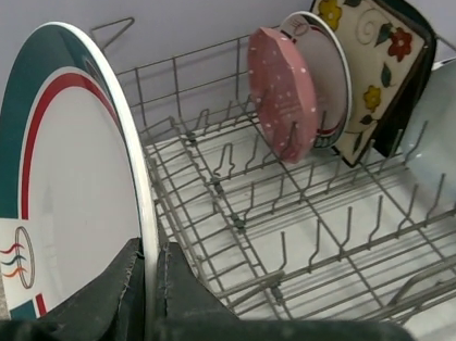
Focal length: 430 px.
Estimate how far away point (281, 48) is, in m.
0.53
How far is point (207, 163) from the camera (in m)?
0.71
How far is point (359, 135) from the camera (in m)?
0.61
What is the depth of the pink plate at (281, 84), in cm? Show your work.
Physical size ≈ 17.9 cm
Opposite edges: (262, 29), (304, 155)
Size in the image = √((304 − 262)² + (155 − 29)²) = 133 px
Depth = focal length × physical size ÷ size in the image = 430 × 17.9 ÷ 133 = 57.9 cm
